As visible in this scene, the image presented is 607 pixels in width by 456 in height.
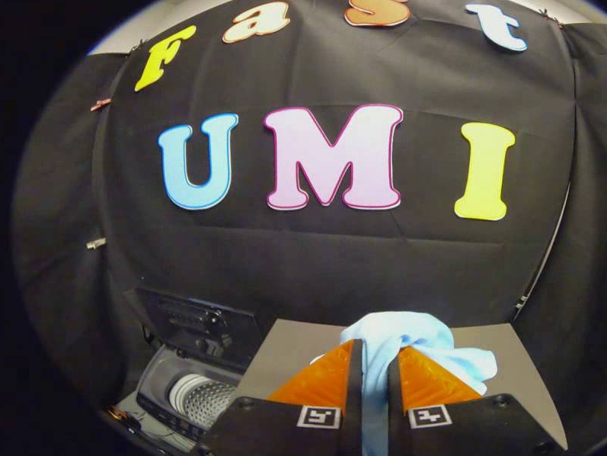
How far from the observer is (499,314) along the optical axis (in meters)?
0.62

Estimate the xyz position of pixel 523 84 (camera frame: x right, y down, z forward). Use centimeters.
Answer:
(55.1, -49.1, 36.7)

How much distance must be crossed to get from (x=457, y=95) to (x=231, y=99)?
61.4 centimetres

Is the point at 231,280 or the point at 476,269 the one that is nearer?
the point at 476,269

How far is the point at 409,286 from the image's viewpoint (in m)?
0.66

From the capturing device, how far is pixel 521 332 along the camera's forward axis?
22.82 inches

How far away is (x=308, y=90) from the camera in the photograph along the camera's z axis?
562mm

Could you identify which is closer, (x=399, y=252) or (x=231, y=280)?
(x=399, y=252)

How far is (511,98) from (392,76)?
336 mm

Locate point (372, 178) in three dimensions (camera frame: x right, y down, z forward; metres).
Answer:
(0.168, -0.145, 0.595)

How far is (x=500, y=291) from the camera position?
0.59m

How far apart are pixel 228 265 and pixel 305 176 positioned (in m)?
0.41

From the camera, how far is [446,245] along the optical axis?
596 mm

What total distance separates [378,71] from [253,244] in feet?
2.13

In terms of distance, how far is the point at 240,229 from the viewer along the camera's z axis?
74.2cm

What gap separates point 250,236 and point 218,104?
466 millimetres

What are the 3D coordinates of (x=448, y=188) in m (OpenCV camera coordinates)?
(0.361, -0.121, 0.547)

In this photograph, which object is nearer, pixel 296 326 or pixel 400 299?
pixel 296 326

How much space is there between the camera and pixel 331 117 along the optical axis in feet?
1.88

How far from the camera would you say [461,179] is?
1.735 ft

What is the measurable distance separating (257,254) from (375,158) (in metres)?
0.46
